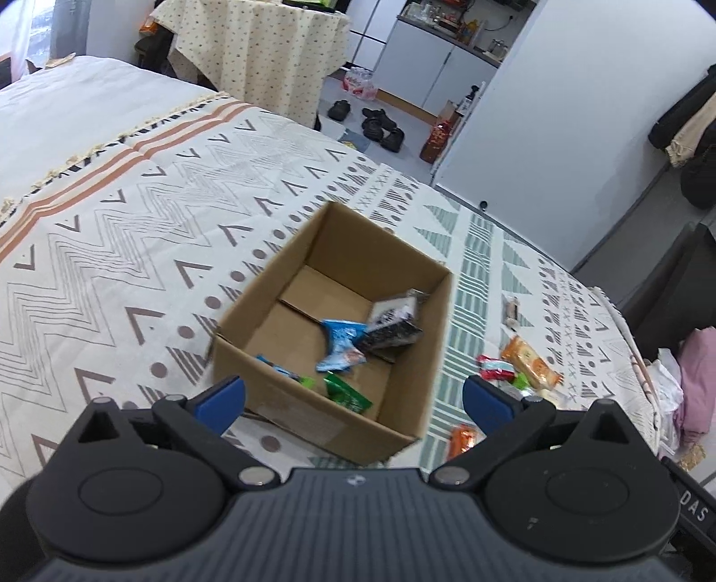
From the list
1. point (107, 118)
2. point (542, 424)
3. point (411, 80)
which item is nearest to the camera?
point (542, 424)

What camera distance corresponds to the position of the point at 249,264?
0.37 metres

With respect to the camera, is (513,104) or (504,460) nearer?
(504,460)

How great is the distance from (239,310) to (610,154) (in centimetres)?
169.0

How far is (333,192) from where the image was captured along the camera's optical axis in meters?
0.54

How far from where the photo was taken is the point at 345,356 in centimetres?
30.6

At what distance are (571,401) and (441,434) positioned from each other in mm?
269

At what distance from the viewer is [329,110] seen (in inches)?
71.23

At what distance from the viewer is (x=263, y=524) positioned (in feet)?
0.15

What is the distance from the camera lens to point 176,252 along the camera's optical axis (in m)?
0.34

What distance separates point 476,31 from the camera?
6.671ft

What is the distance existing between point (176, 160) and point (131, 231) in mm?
186

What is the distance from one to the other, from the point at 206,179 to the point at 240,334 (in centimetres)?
30.8

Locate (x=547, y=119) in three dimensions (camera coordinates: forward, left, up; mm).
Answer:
(1160, -874, 801)

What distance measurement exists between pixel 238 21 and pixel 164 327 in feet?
2.44

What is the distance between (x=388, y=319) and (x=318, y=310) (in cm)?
7.8

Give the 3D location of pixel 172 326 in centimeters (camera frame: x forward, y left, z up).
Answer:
(28.5, 17.4, -2.8)

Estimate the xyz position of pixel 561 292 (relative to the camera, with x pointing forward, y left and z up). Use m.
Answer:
(0.587, -0.424, 0.009)

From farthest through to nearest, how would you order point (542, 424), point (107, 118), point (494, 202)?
point (494, 202)
point (107, 118)
point (542, 424)

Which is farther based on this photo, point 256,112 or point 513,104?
point 513,104

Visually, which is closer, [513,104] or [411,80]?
[513,104]

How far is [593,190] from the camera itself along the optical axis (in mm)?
1262

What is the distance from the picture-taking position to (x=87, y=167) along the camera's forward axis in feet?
1.21
